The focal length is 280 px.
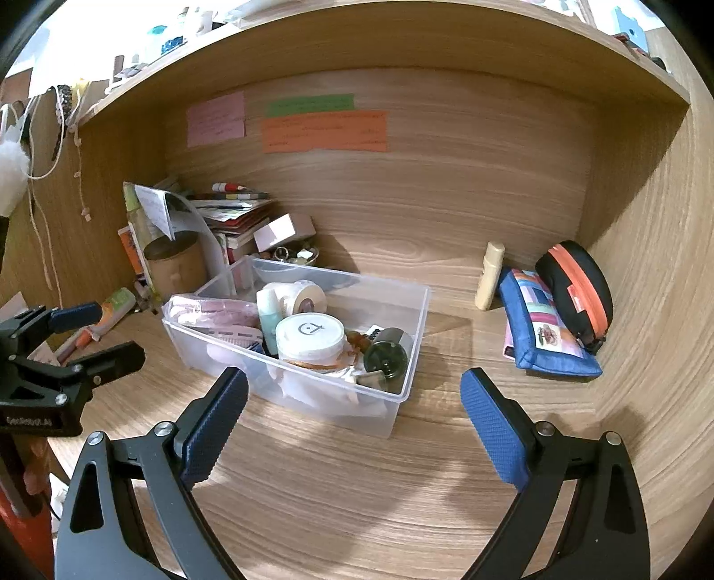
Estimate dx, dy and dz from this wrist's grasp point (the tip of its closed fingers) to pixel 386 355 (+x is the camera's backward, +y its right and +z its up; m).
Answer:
(-0.116, 0.029, -0.016)

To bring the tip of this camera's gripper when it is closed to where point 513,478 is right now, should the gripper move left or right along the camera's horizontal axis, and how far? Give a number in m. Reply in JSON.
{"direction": "right", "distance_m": 0.045}

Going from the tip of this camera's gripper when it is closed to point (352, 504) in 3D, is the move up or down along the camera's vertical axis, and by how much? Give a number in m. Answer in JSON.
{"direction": "down", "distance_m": 0.127}

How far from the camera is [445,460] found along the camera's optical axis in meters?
0.203

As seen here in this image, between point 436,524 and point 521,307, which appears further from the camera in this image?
point 521,307

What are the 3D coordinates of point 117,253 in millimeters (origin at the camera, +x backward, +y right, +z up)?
(-375, -444, 83)

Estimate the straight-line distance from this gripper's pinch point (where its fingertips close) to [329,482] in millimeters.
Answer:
133

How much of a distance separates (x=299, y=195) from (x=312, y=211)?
0.036 meters

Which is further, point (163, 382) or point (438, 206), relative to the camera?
point (438, 206)

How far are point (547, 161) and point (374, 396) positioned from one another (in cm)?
38.4

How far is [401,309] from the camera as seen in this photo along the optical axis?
333 mm

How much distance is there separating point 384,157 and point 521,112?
21.6 centimetres

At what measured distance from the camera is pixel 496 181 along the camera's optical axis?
329mm

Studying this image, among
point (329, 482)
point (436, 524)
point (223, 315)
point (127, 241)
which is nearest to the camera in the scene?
point (436, 524)

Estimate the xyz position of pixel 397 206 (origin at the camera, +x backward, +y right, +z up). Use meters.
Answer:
(-0.394, 0.067, 0.137)

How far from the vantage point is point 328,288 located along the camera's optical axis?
0.350 meters

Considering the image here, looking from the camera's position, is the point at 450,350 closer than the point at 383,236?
Yes

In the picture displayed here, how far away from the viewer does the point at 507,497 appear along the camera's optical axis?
16.1 centimetres

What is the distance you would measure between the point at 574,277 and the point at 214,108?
1.997 ft

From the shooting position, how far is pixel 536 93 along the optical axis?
236 millimetres

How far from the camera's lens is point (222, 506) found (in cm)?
16.0

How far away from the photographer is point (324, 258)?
1.551ft

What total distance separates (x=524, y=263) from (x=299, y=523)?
0.445 m

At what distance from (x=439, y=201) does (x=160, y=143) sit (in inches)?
22.34

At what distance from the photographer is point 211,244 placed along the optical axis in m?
0.380

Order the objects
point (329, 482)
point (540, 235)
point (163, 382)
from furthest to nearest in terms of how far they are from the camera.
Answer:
point (540, 235) → point (163, 382) → point (329, 482)

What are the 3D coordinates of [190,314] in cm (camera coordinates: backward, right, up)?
(-22.7, -15.3, -1.6)
